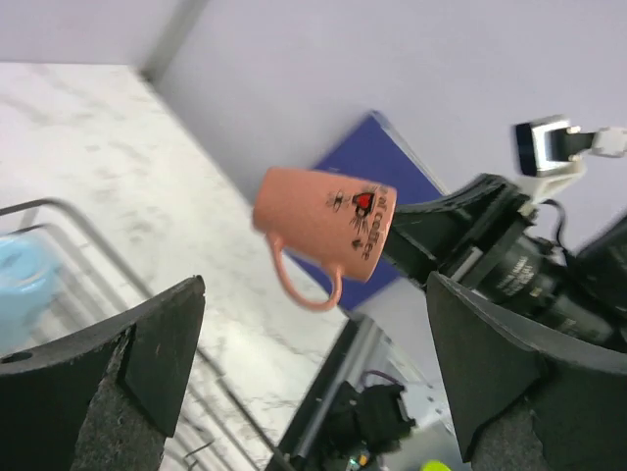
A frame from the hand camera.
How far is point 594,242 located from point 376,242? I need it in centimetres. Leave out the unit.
16.4
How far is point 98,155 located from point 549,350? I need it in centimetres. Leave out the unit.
68.2
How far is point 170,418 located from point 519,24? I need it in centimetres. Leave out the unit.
69.7
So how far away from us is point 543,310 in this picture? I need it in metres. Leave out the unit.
0.276
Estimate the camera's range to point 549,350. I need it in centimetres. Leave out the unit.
7.5
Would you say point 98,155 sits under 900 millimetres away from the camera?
yes
